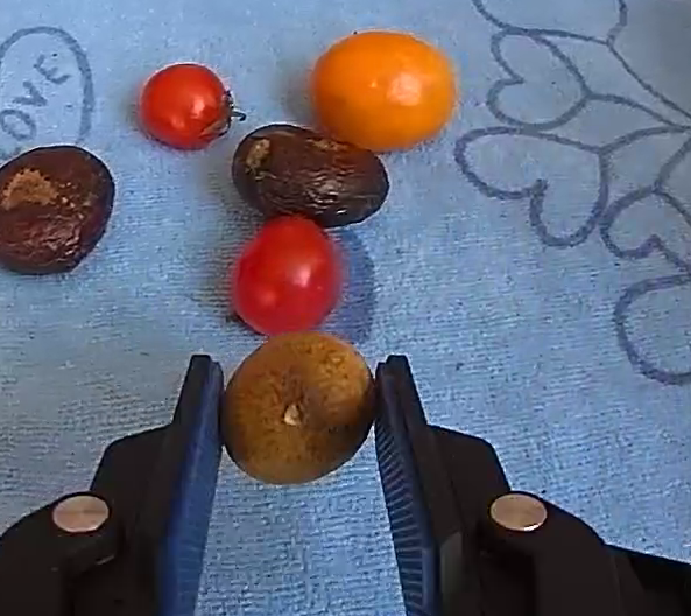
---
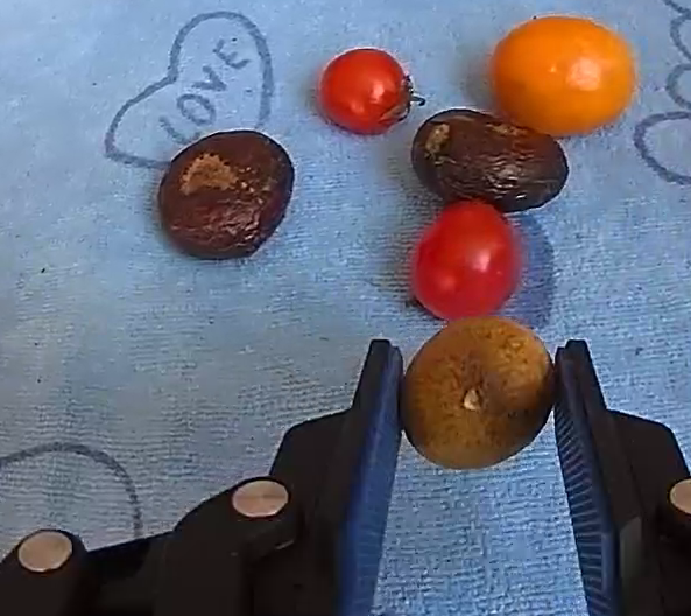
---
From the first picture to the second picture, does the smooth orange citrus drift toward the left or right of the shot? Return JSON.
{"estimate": "right"}
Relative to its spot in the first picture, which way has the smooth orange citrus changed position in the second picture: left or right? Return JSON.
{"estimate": "right"}
